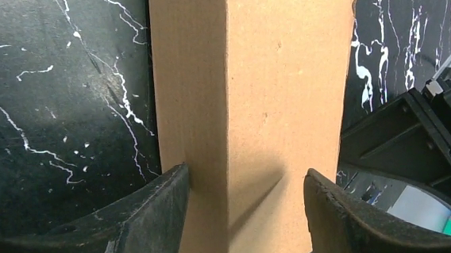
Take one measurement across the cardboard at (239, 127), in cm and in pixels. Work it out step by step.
True span ≈ 10.1 cm
Edge pixels: (158, 127), (339, 127)
Apparent span = 339 − 158 = 181 px
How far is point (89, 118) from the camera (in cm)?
13.9
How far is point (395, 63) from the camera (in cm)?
34.7
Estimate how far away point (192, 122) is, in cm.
13.7
